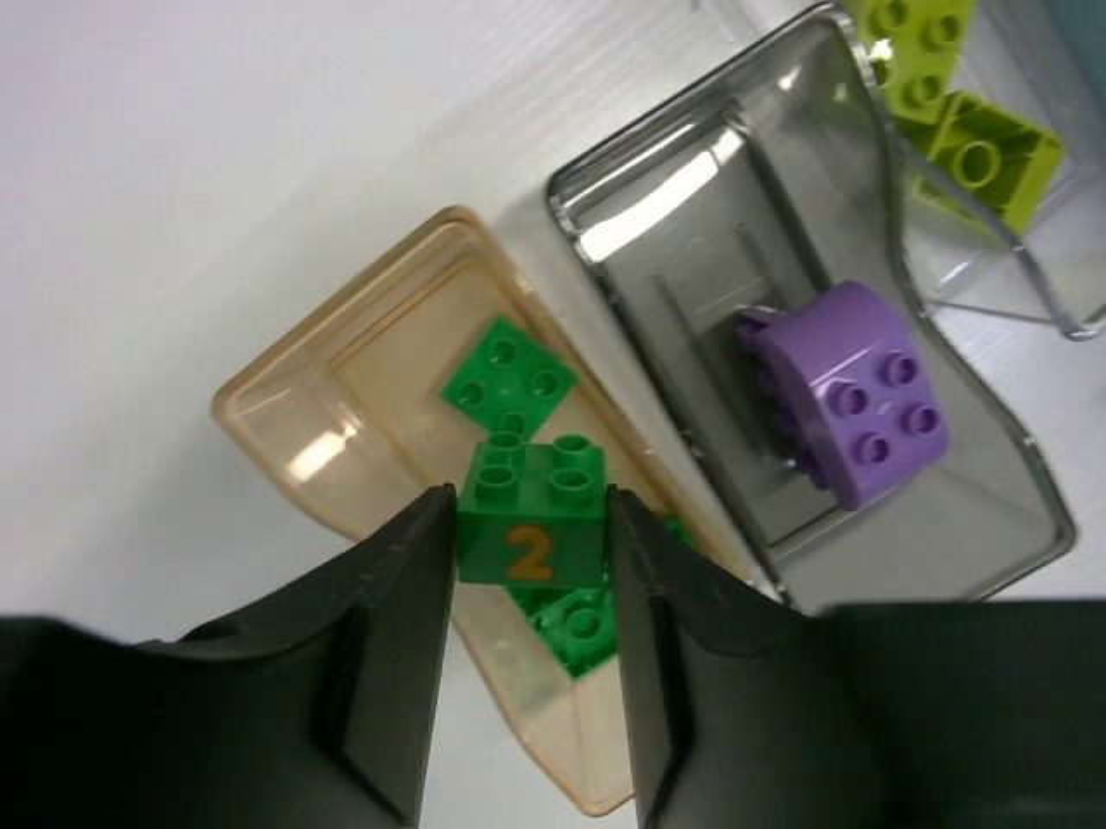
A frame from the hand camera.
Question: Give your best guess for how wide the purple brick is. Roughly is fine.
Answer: Around 5 centimeters, I'd say.

